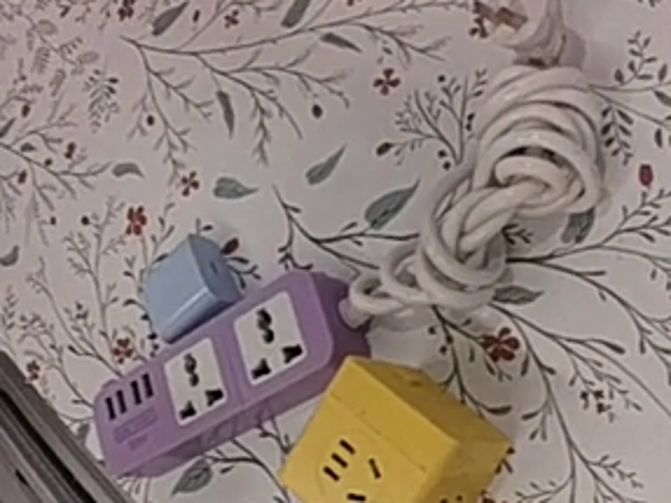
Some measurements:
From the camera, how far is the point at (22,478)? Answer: 0.495 m.
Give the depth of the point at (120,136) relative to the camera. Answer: 0.504 m.
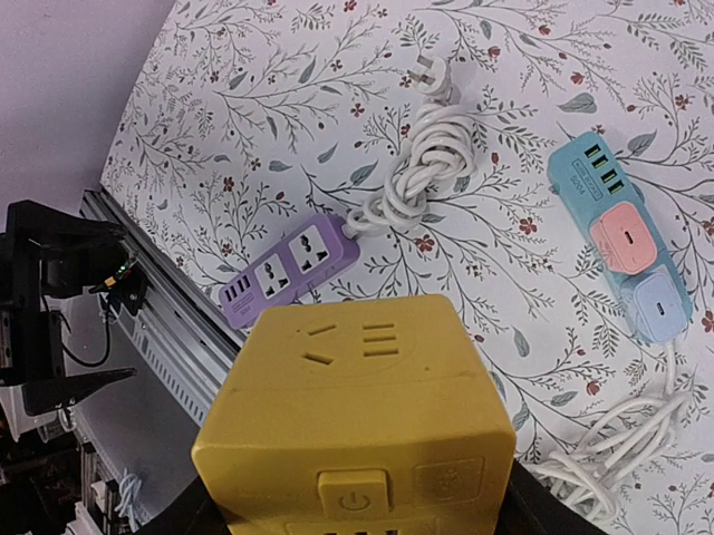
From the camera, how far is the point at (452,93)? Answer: 0.309 m.
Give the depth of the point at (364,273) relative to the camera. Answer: 0.348 m.
